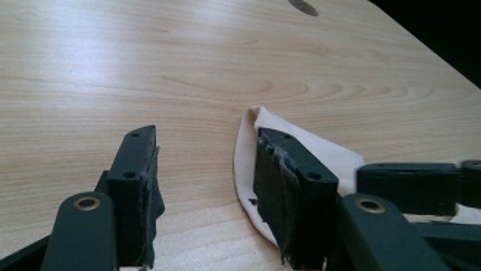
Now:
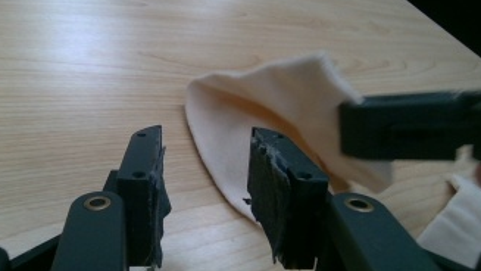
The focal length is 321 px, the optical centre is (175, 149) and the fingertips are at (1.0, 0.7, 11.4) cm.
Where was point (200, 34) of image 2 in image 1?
[217, 60]
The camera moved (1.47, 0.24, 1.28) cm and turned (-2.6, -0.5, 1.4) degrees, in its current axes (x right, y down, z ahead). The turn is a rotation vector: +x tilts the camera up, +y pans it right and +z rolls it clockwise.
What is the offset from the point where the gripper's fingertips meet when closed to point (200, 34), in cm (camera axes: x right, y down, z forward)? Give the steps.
Match in image 1: (217, 60)
Lens distortion: small
With the camera's turn undone = (217, 60) rotated by (2.6, 0.5, -1.4) degrees = (218, 43)
Parallax in x = 218 - 200 = 18 px
Pixels from centre = 218 - 175 = 43 px
Depth = (focal length * move right - pixels from centre * move ahead) / parallax = (321 * 1.47 - 43 * 1.28) / 18 = (471.87 - 55.04) / 18 = 416.83 / 18 = 23.2 cm
Right of the camera = (x - centre x) * depth / focal length = (200 - 175) * 23.2 / 321 = 1.8 cm
Down from the camera = (y - centre y) * depth / focal length = (34 - 149) * 23.2 / 321 = -8.3 cm
From the fingertips = (right, down, depth) - fingertips = (1.8, -8.3, 23.2) - (1.0, 0.7, 11.4) = (0.8, -9.0, 11.8) cm
Would closing now pinch that exact spot? no
